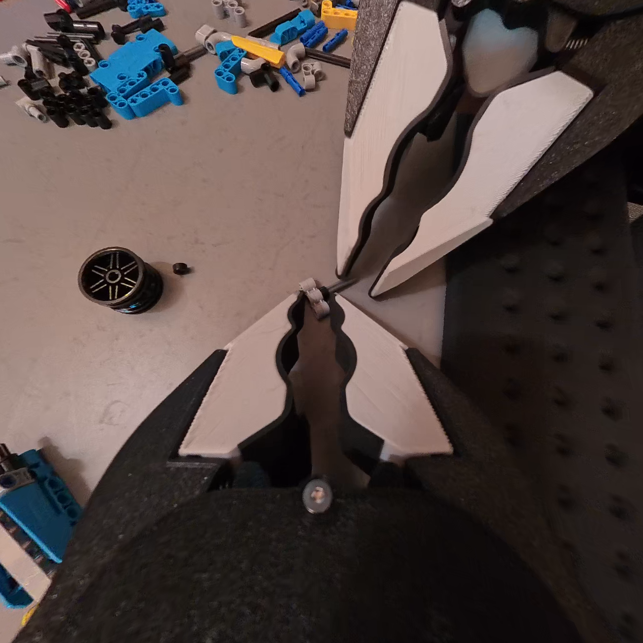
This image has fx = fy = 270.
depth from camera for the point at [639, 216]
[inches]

The point at [639, 216] sits about 7.0 inches away.

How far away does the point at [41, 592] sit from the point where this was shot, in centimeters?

The camera is 10.5 centimeters from the point at [41, 592].

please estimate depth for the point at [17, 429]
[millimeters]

It's 134 millimeters away.

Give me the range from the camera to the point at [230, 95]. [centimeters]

I'd estimate 18.8 centimeters.

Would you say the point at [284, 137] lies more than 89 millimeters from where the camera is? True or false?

True

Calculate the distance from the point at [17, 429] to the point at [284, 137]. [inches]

Roughly 8.8 inches in a straight line.

